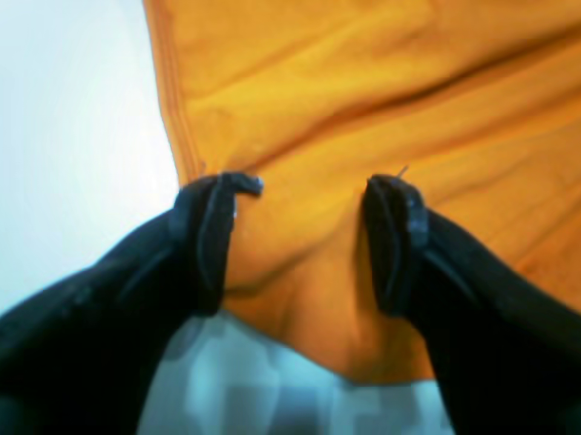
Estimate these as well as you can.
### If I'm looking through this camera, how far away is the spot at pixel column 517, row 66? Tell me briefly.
I'd estimate 12.5 centimetres.

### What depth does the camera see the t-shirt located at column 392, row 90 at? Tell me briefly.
Estimated at 11.5 centimetres.

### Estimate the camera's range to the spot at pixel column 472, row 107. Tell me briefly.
Close to 12.0 centimetres.

